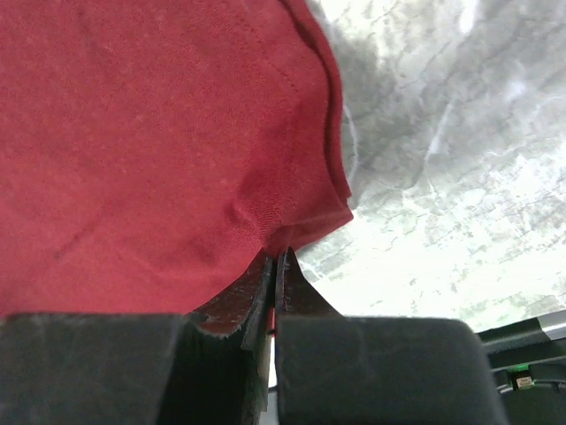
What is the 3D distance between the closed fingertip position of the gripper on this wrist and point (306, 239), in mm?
24

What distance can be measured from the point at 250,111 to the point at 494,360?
0.612 feet

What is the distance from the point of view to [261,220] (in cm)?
16.3

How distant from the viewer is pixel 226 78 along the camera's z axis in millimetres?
137

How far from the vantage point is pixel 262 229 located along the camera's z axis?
0.537ft

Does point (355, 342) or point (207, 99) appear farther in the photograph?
point (207, 99)

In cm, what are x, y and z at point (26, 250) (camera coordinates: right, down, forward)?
(-19.1, 2.8, 24.9)

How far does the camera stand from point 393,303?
19.2 cm

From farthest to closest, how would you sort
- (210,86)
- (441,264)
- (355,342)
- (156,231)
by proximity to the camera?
(156,231) > (441,264) > (210,86) > (355,342)

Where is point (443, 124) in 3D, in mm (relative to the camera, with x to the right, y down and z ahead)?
(57, -32, 129)

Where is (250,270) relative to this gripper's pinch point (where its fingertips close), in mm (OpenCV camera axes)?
(-7, 1, -38)

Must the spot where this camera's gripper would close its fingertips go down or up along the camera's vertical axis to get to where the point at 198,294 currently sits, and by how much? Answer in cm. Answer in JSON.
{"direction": "down", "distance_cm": 3.7}

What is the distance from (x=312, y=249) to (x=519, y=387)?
128 mm

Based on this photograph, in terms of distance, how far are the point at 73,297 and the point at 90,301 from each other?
0.58 inches

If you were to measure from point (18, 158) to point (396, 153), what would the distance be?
20.5 cm

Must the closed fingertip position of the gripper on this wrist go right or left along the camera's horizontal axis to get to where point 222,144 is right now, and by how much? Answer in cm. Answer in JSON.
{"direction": "left", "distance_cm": 2.5}

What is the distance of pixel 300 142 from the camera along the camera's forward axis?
0.14 m

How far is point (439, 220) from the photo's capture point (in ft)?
0.50

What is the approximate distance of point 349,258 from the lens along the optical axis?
180mm

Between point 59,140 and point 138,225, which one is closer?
point 59,140

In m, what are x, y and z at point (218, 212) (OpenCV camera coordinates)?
(-0.037, 0.001, 0.182)

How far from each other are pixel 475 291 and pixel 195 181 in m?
0.15

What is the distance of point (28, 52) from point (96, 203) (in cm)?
8.1

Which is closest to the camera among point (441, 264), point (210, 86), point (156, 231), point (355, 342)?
point (355, 342)

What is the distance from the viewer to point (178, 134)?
159 mm

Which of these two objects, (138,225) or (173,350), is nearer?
(173,350)

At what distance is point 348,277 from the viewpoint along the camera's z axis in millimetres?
189
